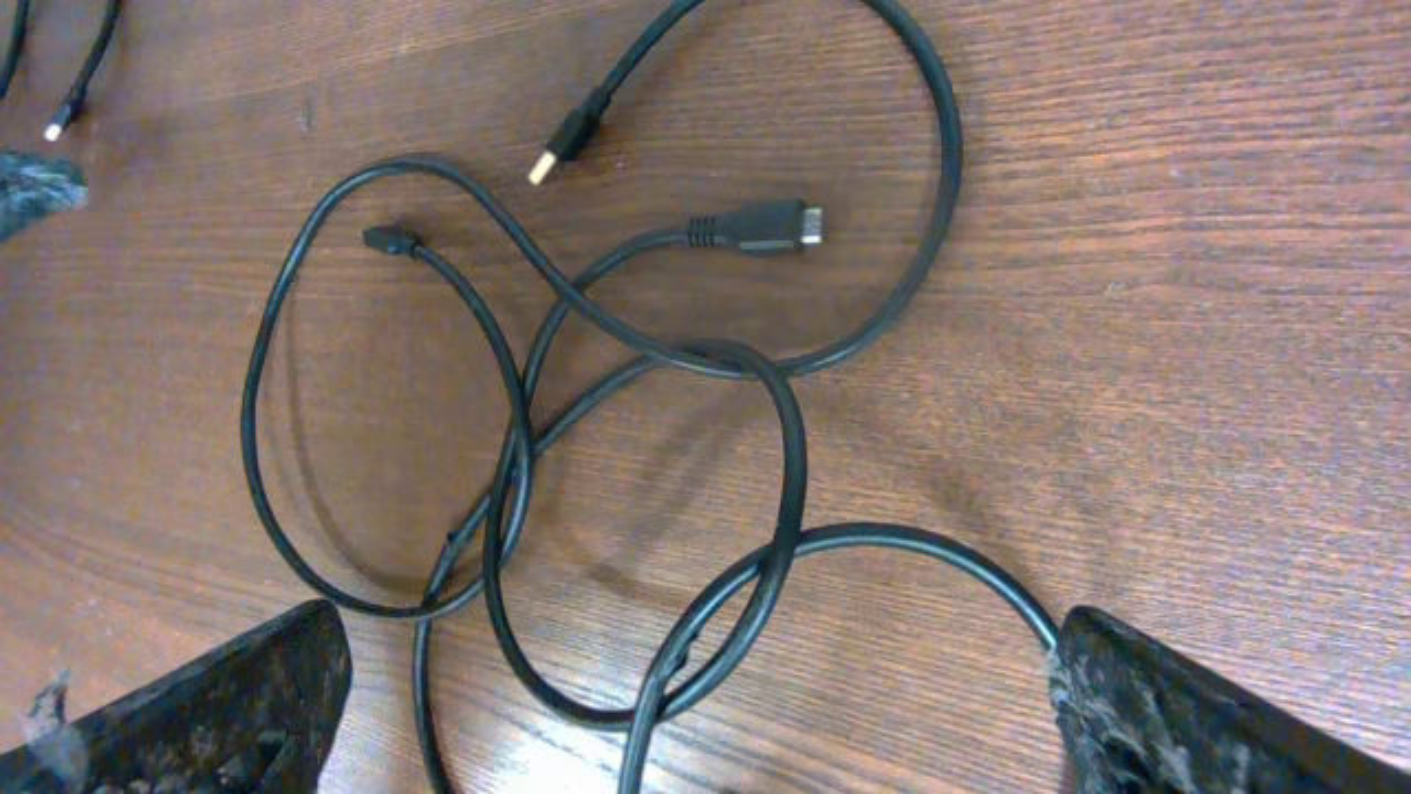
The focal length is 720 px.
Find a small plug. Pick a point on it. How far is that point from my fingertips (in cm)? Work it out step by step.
Where the fingertips would meet: at (697, 657), depth ~ 9.5 cm
Small plug: at (772, 230), depth ~ 21.3 cm
Forward = object depth - fingertip depth = 21.3 - 9.5 = 11.8 cm
Right of the fingertips ~ 2.2 cm
Down from the fingertips ~ -8.3 cm
Straight-line distance = sqrt(forward**2 + right**2 + down**2) = sqrt(11.8**2 + 2.2**2 + (-8.3)**2) = 14.6 cm
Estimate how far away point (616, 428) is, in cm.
24.8
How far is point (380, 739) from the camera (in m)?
0.298
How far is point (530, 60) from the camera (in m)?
0.274
